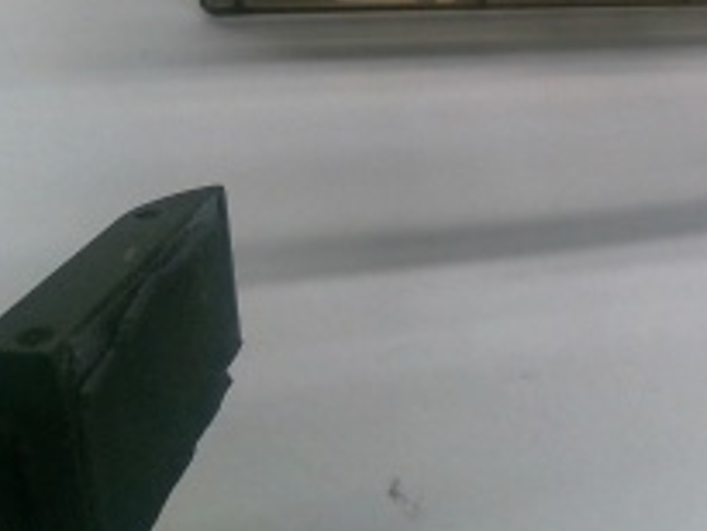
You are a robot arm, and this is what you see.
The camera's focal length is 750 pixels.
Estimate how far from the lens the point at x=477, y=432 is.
15.1 centimetres.
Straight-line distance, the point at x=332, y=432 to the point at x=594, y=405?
5.5 centimetres.
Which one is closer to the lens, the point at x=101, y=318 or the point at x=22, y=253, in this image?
The point at x=101, y=318.
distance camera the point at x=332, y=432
14.9 centimetres.
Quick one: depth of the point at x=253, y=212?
17.8 centimetres.
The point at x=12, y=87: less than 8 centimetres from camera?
No.
